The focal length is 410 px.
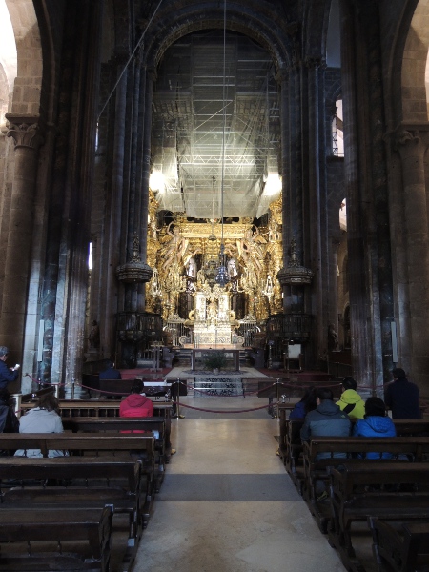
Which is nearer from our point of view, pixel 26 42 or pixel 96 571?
pixel 96 571

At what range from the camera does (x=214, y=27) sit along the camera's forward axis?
19734mm

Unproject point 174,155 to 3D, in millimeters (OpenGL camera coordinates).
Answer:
(-2442, 8032, -25438)

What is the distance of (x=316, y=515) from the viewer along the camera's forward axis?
3.91 m

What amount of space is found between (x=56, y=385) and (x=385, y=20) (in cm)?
1208

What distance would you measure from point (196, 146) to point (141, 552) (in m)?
26.0

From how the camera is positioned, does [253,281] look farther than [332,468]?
Yes

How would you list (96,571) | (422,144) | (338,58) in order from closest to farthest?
(96,571)
(422,144)
(338,58)

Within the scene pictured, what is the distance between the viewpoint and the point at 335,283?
1773cm

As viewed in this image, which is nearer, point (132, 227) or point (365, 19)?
point (365, 19)

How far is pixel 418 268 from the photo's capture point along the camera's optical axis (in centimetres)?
920

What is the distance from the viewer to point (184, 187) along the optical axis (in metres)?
29.2

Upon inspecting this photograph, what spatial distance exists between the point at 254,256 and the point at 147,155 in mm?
10927

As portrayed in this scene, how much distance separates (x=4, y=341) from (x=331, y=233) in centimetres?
1413

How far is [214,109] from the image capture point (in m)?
25.2

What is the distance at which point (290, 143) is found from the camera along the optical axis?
18.0 m

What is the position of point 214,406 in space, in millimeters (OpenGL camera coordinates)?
(12, -2956, -10102)

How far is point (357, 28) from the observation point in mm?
11078

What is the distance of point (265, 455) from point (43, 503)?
3911 millimetres

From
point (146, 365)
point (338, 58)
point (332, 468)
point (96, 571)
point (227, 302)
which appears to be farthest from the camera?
point (227, 302)

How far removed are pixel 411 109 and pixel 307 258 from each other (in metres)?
7.71

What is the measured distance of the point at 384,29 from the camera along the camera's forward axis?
34.8 feet

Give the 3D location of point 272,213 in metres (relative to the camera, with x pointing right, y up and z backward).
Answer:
(3.18, 4.02, -22.73)
